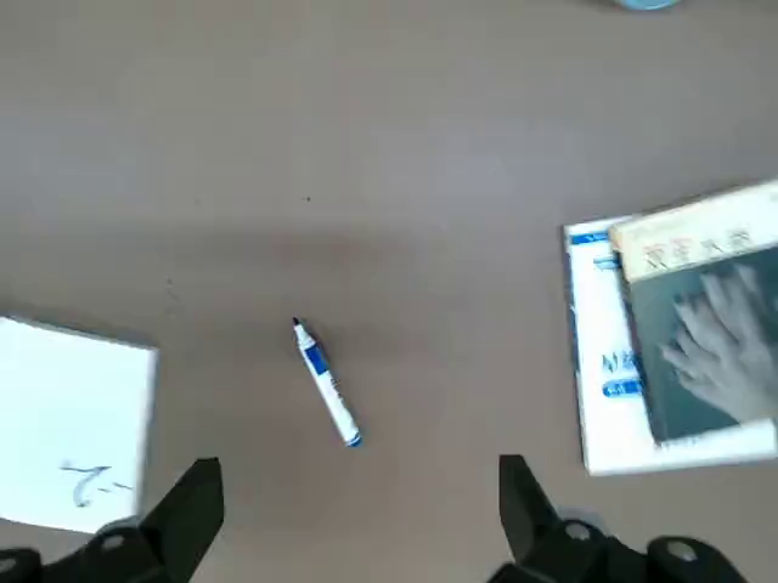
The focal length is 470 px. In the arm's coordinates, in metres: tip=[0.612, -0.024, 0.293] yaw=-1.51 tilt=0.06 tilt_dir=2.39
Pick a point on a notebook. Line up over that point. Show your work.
Notebook: pixel (67, 419)
Where the gripper would land: (395, 303)
Offset right in the image: about -0.325 m
Offset up in the image: about -0.112 m
Image right, in the arm's axes = (cos(yaw), sin(yaw)) = (cos(-1.51), sin(-1.51)) = (0.061, -0.998)
Image up, in the arm's axes = (-sin(yaw), cos(yaw)) = (0.998, 0.061)
Move = offset right * image right + offset up * image up = -0.325 * (0.061, -0.998) + (-0.112) * (0.998, 0.061) = (-0.132, 0.318) m
Goal = tip + move = (0.612, -0.024) + (-0.132, 0.318) = (0.480, 0.294) m
Length of the move = sqrt((-0.132)^2 + 0.318^2) = 0.344 m
Lined up already (within 0.02 m)? 0.344 >= 0.02, so no
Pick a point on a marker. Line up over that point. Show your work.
Marker: pixel (327, 383)
Where the gripper would land: (395, 303)
Offset right in the image: about -0.064 m
Offset up in the image: about -0.072 m
Image right, in the arm's axes = (cos(yaw), sin(yaw)) = (cos(-1.51), sin(-1.51)) = (0.061, -0.998)
Image up, in the arm's axes = (-sin(yaw), cos(yaw)) = (0.998, 0.061)
Move = offset right * image right + offset up * image up = -0.064 * (0.061, -0.998) + (-0.072) * (0.998, 0.061) = (-0.076, 0.059) m
Goal = tip + move = (0.612, -0.024) + (-0.076, 0.059) = (0.536, 0.035) m
Length of the move = sqrt((-0.076)^2 + 0.059^2) = 0.096 m
Lined up already (within 0.02 m)? 0.096 >= 0.02, so no
